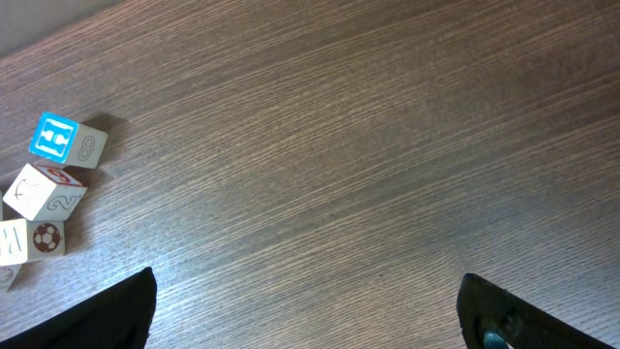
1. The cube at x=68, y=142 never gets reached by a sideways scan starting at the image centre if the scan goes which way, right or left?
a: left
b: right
b: right
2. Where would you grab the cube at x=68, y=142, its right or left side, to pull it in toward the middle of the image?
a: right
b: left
a: right
